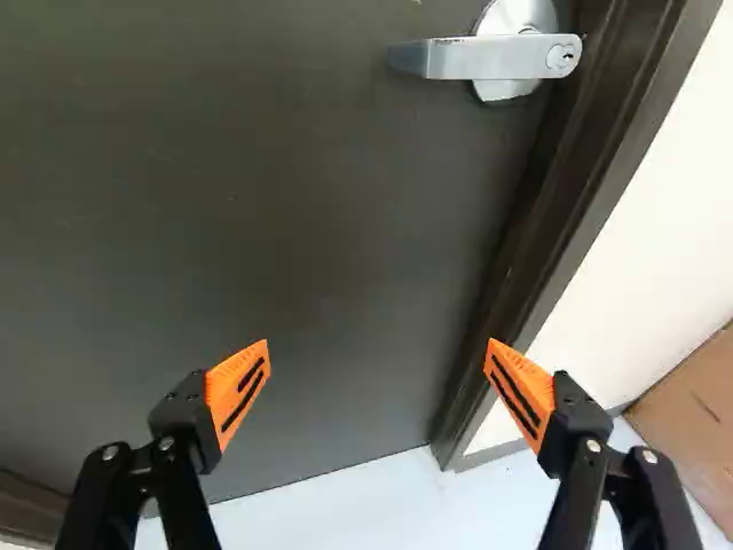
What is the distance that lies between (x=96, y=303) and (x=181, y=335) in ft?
0.317

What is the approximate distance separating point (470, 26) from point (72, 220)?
41.1cm

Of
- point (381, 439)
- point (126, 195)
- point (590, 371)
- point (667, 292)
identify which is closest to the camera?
point (126, 195)

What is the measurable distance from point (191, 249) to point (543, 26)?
0.403 metres

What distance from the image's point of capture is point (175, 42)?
199 mm

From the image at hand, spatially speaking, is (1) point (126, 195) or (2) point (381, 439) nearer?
(1) point (126, 195)

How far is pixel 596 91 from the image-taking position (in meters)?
0.245

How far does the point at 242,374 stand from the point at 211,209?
21.2 cm

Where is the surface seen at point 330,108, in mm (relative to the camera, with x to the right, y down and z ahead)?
(-42, -162, 247)

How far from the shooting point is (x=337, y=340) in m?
0.454

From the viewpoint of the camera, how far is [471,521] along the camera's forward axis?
75.6 centimetres

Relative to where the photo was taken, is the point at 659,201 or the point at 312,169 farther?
the point at 659,201

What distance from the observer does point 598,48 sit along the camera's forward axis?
230 millimetres

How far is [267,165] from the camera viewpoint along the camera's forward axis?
266 mm

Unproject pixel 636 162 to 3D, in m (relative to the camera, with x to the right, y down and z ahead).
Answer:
(0.249, -0.119, 0.255)

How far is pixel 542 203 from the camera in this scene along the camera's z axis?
32.3cm

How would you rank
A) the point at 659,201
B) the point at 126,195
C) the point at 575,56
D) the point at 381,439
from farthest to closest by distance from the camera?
the point at 381,439, the point at 659,201, the point at 126,195, the point at 575,56

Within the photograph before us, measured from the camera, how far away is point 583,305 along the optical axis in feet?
1.463

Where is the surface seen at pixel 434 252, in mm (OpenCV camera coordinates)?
(81, -47, 382)

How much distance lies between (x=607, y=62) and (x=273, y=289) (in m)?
0.415

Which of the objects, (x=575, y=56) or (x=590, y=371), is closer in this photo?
(x=575, y=56)

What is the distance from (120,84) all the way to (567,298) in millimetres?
572

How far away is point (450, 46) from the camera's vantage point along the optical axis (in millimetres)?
182
